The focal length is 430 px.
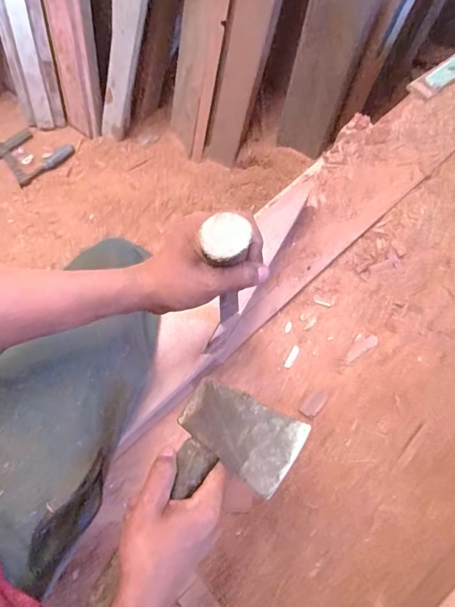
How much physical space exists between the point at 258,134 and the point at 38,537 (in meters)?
1.30

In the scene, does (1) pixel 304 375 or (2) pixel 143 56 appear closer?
(1) pixel 304 375

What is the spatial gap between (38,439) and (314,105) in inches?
47.22

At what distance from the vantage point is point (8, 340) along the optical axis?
0.34 metres

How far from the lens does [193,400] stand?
1.267ft

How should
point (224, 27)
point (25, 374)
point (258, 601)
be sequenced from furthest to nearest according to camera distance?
point (224, 27) > point (258, 601) > point (25, 374)

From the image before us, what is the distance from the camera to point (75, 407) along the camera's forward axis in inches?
16.32

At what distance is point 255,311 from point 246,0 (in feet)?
2.88

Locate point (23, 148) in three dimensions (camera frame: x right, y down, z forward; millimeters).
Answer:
(-737, -543, 1590)

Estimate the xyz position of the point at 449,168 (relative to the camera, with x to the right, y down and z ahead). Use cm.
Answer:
(38.2, -22.6, 79.7)

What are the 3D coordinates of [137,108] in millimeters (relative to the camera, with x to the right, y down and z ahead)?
(-306, -638, 1516)

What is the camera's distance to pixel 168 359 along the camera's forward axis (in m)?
0.56

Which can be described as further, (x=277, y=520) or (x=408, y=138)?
(x=408, y=138)

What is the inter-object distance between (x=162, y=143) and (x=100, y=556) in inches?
52.24

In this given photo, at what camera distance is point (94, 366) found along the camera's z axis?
0.44 meters

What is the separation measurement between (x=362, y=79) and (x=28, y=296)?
1.11 metres

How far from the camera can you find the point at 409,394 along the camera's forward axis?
0.65 metres

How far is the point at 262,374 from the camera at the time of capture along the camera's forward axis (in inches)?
25.72

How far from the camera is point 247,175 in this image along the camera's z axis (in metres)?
1.50

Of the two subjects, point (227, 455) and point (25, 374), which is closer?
point (227, 455)

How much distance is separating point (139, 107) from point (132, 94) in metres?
0.05

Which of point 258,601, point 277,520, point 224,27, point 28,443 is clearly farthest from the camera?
point 224,27

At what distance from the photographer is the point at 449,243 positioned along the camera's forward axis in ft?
2.47
